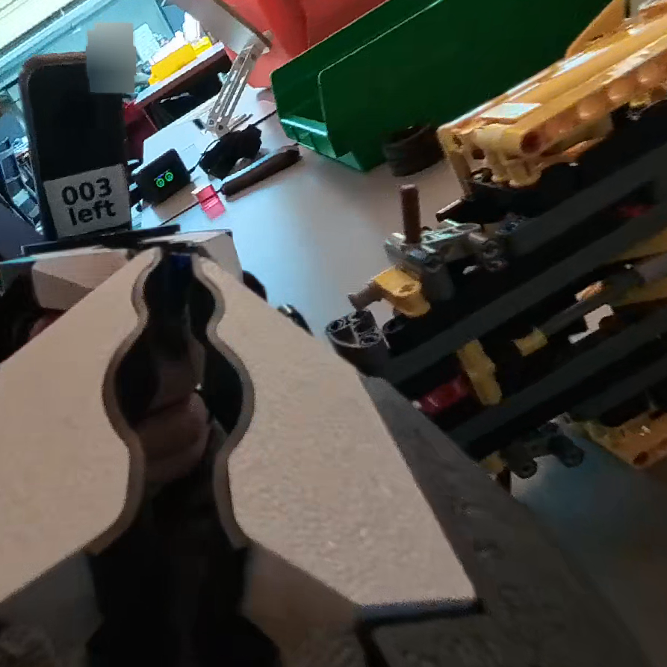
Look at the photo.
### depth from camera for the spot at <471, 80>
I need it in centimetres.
58.6 centimetres.

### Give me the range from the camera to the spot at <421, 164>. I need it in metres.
0.530 metres.

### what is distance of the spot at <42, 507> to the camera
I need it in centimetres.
6.8 centimetres.

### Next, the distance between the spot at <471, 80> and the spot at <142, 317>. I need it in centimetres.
55.3 centimetres.

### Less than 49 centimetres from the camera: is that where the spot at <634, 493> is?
Yes.

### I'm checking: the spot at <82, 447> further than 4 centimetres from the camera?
Yes.

